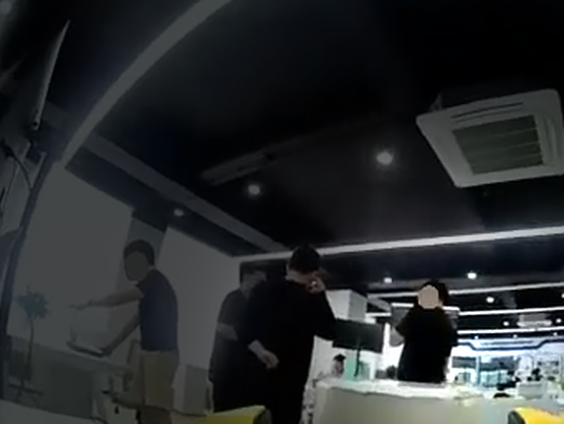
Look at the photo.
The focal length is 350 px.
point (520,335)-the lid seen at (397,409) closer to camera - the lid seen at (397,409)
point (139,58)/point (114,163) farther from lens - point (114,163)
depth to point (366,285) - 20ft
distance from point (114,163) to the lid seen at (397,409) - 15ft
